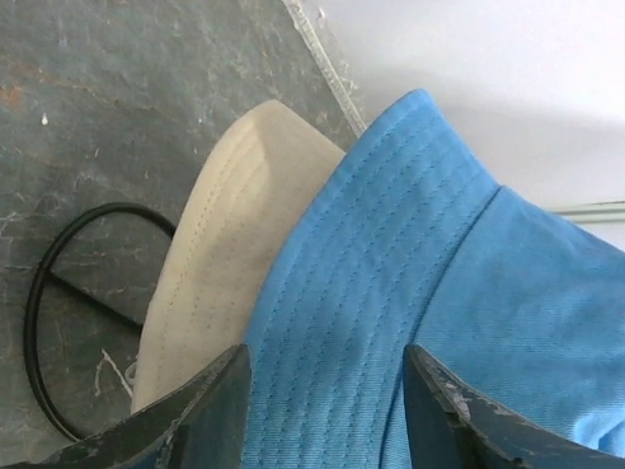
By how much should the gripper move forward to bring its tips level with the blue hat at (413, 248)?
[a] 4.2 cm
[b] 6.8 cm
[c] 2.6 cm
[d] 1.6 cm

[a]

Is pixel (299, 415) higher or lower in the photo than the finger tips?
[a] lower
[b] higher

[a]

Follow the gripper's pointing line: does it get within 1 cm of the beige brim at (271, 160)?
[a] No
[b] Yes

[a]

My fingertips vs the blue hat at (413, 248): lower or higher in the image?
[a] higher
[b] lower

[b]

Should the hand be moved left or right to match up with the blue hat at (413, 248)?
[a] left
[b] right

[b]

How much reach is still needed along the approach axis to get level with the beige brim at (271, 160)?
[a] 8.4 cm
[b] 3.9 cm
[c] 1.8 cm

[a]

